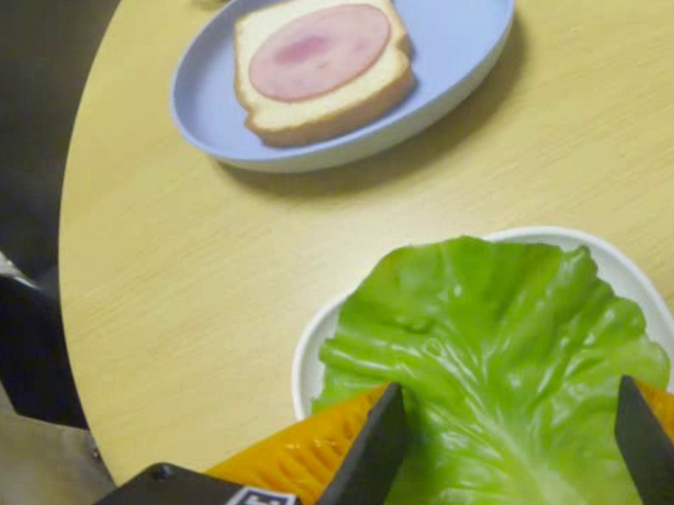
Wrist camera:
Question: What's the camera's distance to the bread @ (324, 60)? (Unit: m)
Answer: 0.228 meters.

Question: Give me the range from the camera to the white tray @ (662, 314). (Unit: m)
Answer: 0.132 meters.

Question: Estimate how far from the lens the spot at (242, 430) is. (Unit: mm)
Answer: 186 millimeters.

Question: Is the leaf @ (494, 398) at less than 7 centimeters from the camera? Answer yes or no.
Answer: No.

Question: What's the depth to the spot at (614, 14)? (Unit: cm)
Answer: 20.7 centimeters.

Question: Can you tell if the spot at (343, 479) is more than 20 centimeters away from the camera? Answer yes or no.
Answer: No.

